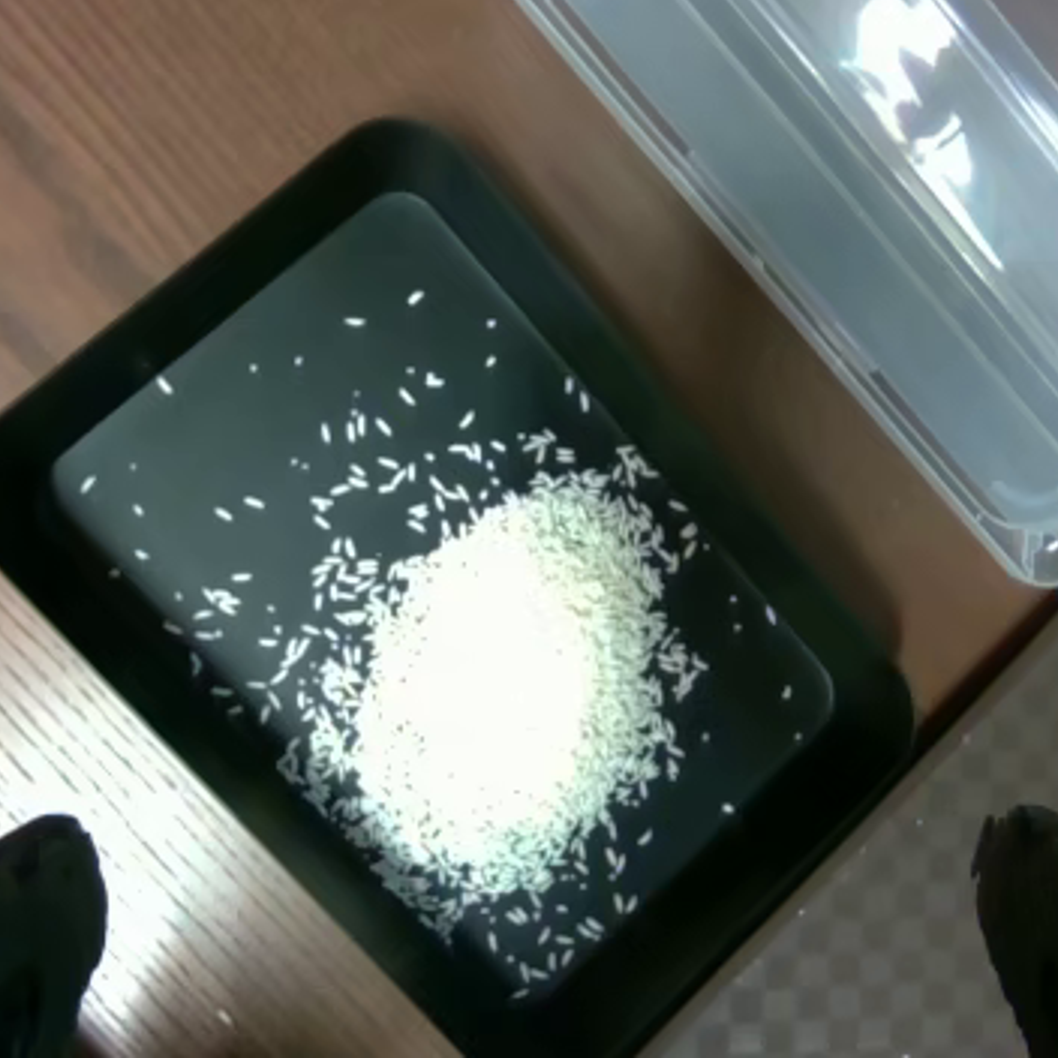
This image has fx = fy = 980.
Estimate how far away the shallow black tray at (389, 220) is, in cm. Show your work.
Physical size ≈ 29.3 cm
Edge pixels: (163, 286), (756, 924)
Size in the image = √((756 - 163)² + (924 - 286)²) = 871 px
Distance from the camera = focal length × physical size / size in the image = 980 × 29.3 / 871 = 33.0 cm
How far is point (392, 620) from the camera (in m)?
0.33
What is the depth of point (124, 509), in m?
0.32
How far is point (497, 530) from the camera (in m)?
0.34
